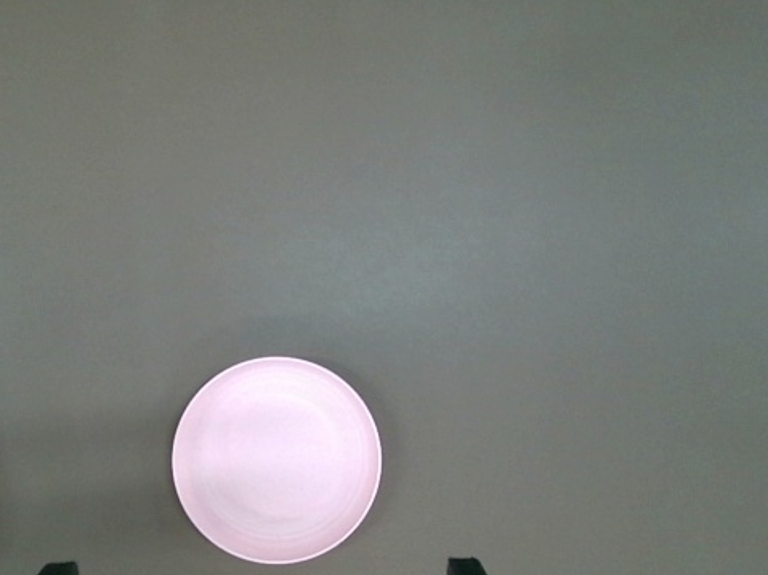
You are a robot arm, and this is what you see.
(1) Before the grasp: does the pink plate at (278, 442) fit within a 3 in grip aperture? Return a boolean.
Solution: false
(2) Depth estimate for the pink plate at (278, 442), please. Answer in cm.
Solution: 59.8 cm
